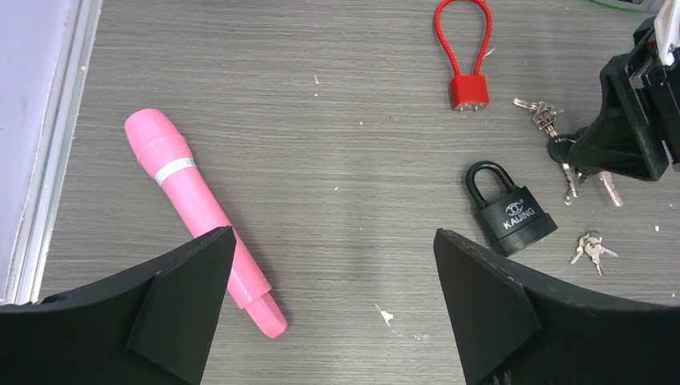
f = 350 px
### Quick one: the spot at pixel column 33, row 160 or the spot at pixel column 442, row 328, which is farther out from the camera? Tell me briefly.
The spot at pixel column 33, row 160 is the more distant one.

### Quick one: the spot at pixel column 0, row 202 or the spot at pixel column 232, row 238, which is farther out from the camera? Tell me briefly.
The spot at pixel column 0, row 202 is the more distant one.

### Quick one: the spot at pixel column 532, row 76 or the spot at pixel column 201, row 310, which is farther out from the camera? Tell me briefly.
The spot at pixel column 532, row 76 is the more distant one.

